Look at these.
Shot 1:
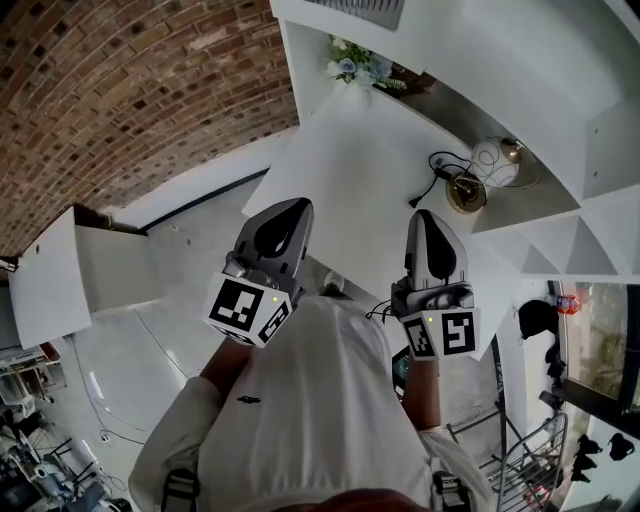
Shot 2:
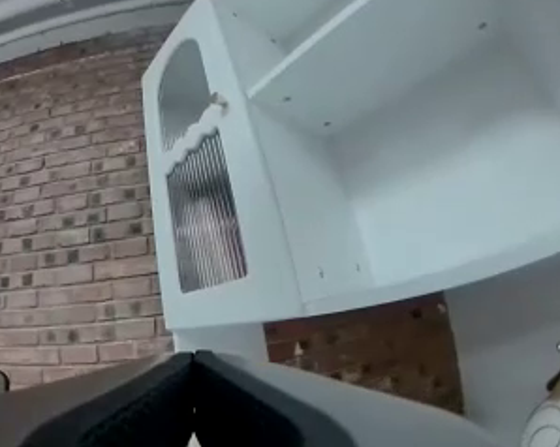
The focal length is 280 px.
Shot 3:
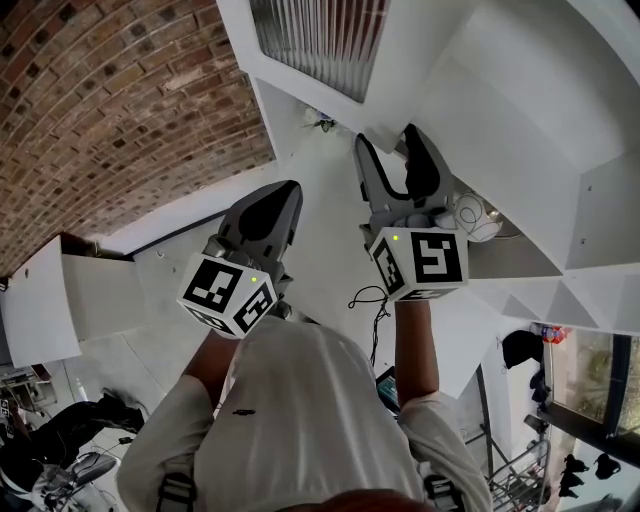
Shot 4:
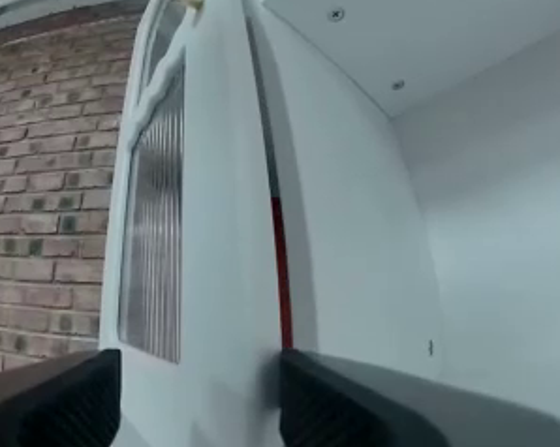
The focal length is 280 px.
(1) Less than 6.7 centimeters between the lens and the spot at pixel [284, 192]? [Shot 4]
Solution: no
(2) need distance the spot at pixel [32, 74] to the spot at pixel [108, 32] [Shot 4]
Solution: It's about 31.3 centimeters.
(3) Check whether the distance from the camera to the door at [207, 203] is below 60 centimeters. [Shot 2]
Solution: yes
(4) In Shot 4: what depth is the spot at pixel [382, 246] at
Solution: About 20.2 centimeters.
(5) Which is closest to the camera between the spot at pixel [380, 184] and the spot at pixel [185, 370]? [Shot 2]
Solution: Going with the spot at pixel [185, 370].
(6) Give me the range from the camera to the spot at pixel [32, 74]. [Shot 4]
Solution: Roughly 65.1 centimeters from the viewpoint.
